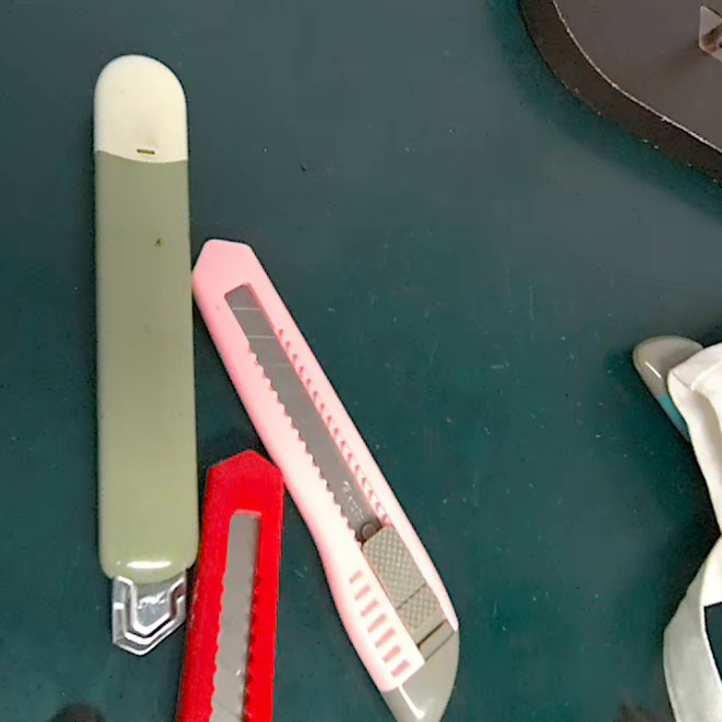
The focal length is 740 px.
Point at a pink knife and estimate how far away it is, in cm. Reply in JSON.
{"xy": [320, 451], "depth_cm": 23.4}
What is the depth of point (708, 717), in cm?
27.1
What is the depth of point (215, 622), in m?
0.209
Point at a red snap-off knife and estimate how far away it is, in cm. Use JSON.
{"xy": [228, 691], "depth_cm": 20.6}
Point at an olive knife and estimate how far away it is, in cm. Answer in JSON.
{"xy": [145, 358], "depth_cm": 21.3}
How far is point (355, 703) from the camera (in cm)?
23.1
